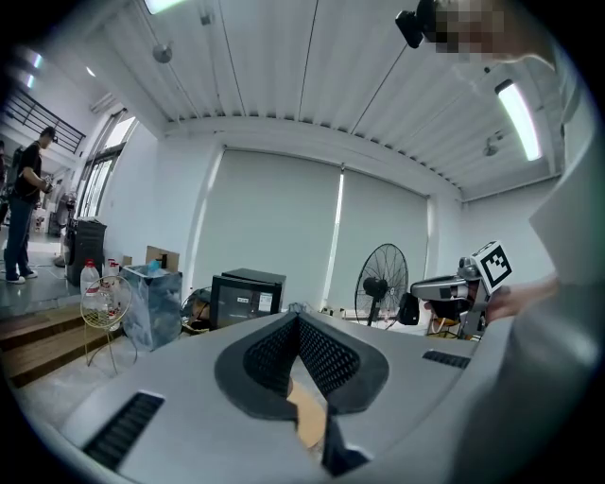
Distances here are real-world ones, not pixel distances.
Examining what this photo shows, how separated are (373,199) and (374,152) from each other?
2.207 feet

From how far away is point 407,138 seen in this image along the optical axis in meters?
1.402

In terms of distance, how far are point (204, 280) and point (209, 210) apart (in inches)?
35.99

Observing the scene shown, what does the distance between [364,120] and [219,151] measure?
1980mm

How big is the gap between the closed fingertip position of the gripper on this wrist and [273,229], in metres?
1.691

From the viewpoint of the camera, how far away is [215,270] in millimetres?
1632

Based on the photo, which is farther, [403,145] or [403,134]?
[403,145]

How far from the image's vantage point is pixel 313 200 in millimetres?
1823

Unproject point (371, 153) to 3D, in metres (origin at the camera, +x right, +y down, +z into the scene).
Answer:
(0.959, -1.195, 1.637)

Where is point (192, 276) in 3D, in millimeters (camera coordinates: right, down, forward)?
(-1378, 447, 1548)

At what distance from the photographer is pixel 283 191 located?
1.790 metres

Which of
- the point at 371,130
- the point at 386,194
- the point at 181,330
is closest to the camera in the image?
the point at 181,330

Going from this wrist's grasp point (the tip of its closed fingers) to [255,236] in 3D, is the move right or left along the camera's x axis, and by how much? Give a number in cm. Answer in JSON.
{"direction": "left", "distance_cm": 55.9}

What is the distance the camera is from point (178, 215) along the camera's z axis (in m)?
1.430

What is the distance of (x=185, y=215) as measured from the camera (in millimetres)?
1442

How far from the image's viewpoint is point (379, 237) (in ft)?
6.217

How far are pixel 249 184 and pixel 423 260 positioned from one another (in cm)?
297.2

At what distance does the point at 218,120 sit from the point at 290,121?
3.328 ft

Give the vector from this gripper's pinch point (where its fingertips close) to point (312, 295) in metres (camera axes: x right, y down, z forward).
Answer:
(0.150, 0.643, 1.664)

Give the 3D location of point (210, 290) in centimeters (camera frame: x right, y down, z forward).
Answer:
(-91.7, 50.2, 127.8)

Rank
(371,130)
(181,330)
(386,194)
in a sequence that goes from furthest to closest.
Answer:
(386,194) > (371,130) > (181,330)

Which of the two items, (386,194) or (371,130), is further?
(386,194)

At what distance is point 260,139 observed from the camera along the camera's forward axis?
5.370 feet

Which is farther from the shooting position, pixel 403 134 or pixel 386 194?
pixel 386 194

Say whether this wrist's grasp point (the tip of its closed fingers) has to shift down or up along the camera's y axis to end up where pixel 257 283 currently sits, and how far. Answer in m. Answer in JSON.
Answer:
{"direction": "down", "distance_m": 0.174}

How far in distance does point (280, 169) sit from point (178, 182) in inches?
54.52

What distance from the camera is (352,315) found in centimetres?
179.8
